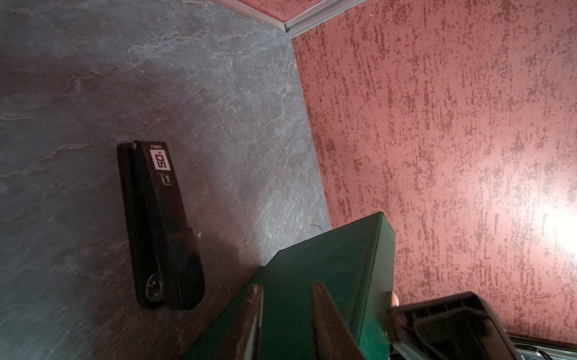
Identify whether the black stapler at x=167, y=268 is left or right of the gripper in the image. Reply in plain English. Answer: Left for the black stapler.
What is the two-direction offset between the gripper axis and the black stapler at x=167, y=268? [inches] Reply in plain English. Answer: Shift 4.0 in to the left and 2.1 in down.
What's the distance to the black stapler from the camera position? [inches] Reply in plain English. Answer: That's 6.7 in.
